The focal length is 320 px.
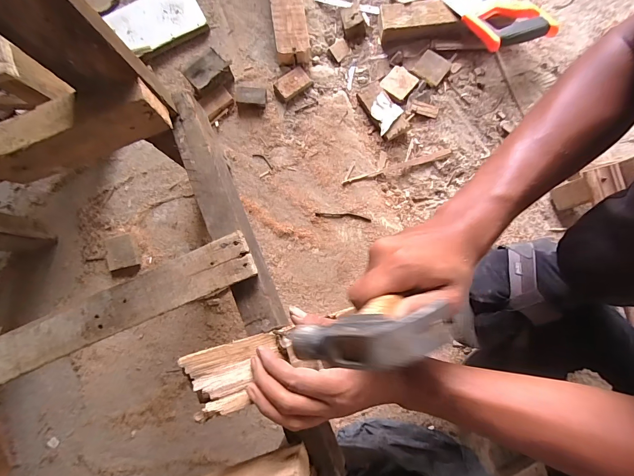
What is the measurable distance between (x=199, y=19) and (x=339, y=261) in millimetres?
552

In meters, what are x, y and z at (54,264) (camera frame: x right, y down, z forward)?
(-0.478, 0.049, 0.577)

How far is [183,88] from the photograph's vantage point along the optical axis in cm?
63.3

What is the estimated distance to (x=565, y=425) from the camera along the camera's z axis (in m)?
0.24

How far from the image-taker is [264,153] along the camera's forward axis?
0.59 meters

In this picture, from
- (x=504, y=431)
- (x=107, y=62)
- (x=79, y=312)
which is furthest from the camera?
(x=79, y=312)

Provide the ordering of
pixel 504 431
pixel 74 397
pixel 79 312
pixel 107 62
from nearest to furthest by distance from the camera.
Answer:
1. pixel 504 431
2. pixel 107 62
3. pixel 79 312
4. pixel 74 397

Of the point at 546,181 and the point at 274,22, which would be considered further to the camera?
the point at 274,22

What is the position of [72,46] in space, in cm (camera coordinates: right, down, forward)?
(-21.1, -16.5, 27.3)

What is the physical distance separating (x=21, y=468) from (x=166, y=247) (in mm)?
421

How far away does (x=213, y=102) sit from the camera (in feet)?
1.96

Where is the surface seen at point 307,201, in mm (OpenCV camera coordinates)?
(-17, -65, 569)

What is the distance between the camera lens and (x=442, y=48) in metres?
0.64

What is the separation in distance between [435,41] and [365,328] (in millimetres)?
678

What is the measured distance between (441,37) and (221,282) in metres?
0.65

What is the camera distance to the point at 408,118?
2.027 feet

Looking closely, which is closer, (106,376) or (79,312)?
(79,312)

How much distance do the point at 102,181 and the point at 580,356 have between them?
826 millimetres

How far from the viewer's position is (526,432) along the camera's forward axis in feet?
0.83

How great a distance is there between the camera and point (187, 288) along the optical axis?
34.5cm

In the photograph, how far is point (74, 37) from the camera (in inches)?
10.56

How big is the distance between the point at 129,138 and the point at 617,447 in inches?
20.52
